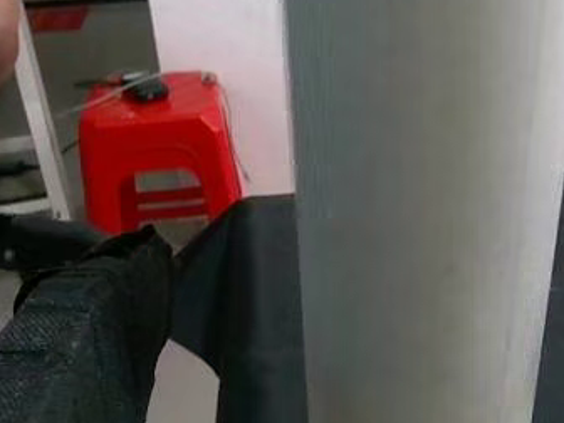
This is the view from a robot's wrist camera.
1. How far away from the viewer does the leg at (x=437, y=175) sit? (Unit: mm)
Roughly 78 mm from the viewpoint.
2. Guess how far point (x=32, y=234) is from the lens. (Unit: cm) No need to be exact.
Around 25 cm.
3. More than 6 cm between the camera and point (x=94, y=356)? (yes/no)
yes
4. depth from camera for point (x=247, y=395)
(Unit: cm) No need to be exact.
Roughly 31 cm from the viewpoint.
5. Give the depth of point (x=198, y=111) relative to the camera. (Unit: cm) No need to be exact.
Point (x=198, y=111) sits about 120 cm away.
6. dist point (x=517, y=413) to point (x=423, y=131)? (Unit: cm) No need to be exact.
I get 5 cm.
